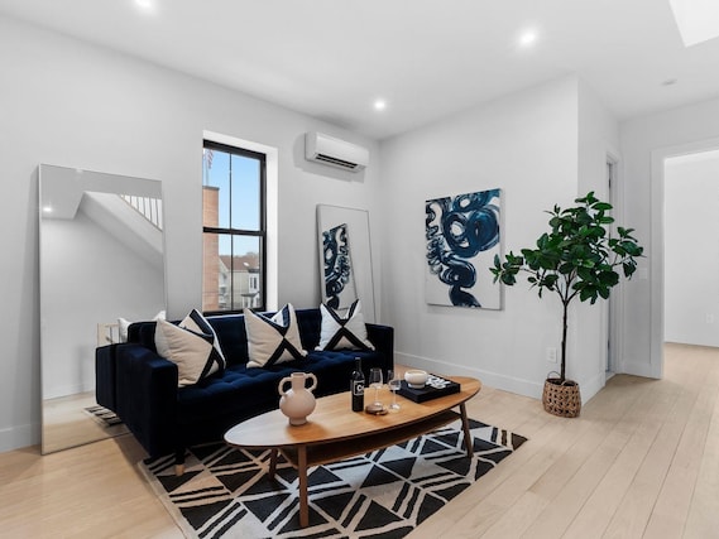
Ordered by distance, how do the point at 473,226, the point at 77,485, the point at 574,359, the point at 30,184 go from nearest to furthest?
the point at 77,485 < the point at 30,184 < the point at 574,359 < the point at 473,226

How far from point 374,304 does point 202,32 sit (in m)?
3.13

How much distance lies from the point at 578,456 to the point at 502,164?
2.52 m

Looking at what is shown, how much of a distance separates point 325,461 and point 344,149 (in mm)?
3247

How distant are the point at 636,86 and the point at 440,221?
6.83 feet

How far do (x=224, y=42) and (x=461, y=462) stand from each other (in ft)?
10.7

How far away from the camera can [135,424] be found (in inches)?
95.5

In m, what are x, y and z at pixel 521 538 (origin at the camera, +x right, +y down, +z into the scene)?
(0.71, 1.18, 1.75)

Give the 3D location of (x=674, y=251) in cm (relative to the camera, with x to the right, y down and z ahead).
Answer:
(463, -26, 588)

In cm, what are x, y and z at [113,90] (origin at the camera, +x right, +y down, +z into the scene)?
(-181, -132, 298)

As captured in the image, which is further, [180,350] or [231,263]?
[231,263]

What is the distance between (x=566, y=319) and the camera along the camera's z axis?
10.7 feet

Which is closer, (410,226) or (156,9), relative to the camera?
(156,9)

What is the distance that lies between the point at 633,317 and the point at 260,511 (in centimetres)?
416

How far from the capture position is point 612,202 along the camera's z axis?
169 inches

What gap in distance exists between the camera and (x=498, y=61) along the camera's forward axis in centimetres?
315

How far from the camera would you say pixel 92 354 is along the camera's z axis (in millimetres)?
2802

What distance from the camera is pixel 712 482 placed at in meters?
2.18

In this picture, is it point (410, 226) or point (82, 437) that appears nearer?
point (82, 437)

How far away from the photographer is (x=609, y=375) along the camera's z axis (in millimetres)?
4220

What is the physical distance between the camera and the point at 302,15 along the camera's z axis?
261 cm

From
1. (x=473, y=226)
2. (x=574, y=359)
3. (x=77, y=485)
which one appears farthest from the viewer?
(x=473, y=226)

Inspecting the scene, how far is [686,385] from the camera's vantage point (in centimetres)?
389
